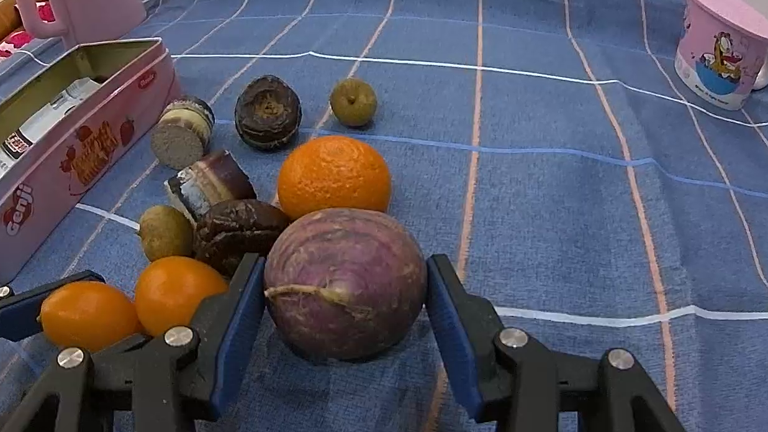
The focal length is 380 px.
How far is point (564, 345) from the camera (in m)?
0.107
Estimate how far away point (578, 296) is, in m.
0.120
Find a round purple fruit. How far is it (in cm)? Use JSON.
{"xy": [346, 283], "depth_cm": 9.3}
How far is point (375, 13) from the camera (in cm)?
35.4
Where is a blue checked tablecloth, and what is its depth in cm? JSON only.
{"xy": [556, 171], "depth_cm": 16.9}
